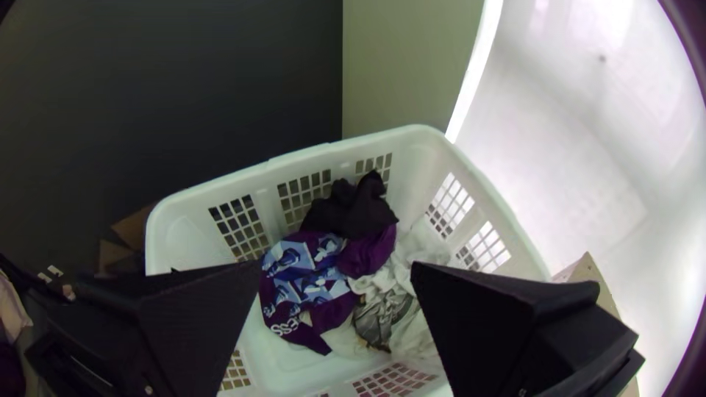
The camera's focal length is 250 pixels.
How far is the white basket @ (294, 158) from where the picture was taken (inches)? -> I'd say 15.8 inches.
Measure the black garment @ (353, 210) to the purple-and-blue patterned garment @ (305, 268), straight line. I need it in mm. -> Just about 136 millimeters.
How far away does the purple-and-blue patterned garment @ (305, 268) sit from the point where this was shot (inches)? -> I'd estimate 17.0 inches.
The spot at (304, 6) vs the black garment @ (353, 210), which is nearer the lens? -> Looks like the black garment @ (353, 210).
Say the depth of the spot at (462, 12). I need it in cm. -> It's about 36.4 centimeters away.
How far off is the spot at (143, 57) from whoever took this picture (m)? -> Somewhere near 0.531 meters.
